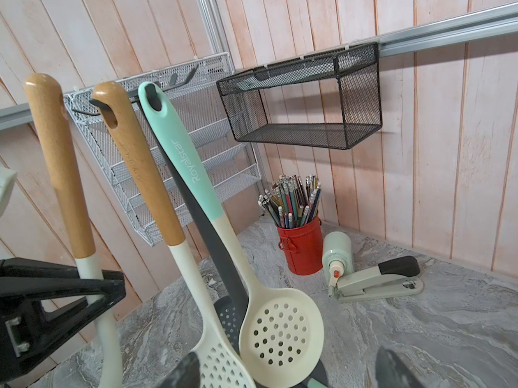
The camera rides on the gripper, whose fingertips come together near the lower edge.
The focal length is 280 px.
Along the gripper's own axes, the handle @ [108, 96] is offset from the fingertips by twelve centimetres left, seven centimetres up and thirteen centimetres forward.
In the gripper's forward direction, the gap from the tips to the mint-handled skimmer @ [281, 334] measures seventeen centimetres.
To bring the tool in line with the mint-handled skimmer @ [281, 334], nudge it left.
